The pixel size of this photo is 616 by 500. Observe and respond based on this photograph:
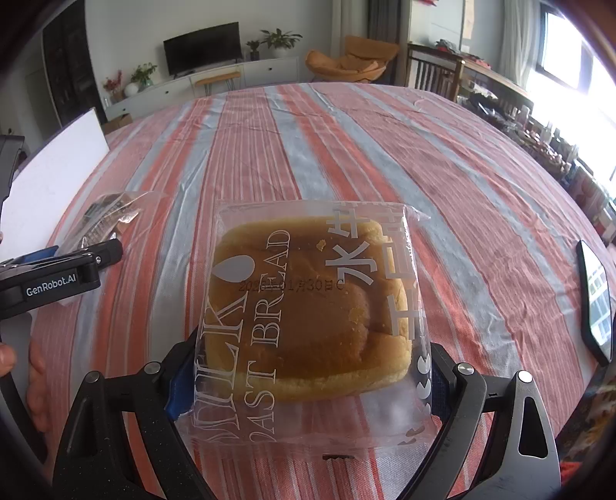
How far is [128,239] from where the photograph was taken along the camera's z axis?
157 millimetres

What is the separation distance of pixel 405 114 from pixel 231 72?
2480 millimetres

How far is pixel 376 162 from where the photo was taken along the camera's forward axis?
0.698 ft

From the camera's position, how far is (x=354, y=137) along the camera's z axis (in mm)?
249

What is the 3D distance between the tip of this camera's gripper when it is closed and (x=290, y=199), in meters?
0.092

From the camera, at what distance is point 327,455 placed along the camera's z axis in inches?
2.98

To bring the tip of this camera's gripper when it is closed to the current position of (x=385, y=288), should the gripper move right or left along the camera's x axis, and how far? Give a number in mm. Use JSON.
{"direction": "right", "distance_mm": 29}

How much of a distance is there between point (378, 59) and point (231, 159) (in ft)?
7.347

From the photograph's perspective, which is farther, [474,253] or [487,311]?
[474,253]

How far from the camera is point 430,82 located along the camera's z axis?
141.8cm

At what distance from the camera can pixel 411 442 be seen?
0.075 meters

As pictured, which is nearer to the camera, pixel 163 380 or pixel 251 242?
pixel 163 380

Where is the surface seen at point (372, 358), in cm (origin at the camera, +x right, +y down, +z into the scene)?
(2.3, 3.5, 7.2)

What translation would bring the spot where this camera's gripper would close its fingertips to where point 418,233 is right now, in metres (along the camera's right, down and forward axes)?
(0.079, -0.052, 0.025)

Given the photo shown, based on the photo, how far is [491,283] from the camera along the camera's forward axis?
0.125 m

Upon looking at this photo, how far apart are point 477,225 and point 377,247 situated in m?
0.134

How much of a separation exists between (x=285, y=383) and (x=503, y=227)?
0.219 meters

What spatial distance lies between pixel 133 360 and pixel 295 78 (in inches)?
111.00

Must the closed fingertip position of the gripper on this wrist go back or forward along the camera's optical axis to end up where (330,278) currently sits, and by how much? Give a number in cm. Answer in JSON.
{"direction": "back", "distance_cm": 4.2}

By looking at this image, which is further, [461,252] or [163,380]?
[461,252]

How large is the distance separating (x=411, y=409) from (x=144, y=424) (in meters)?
0.106

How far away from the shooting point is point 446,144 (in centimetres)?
25.5

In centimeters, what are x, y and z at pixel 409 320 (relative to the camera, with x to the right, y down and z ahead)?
(3.8, 2.4, 7.9)

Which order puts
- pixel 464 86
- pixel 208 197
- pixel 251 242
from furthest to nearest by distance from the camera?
pixel 464 86
pixel 208 197
pixel 251 242

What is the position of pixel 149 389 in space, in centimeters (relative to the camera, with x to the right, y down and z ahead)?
(-5.1, 4.4, 5.6)

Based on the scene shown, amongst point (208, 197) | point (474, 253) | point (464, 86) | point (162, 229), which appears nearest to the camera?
point (474, 253)

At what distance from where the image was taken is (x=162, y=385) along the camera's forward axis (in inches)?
2.45
